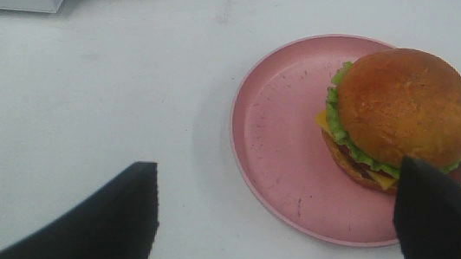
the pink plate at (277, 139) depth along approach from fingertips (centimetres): 24.8
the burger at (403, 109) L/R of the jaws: right
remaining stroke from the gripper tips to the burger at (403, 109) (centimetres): 17.7
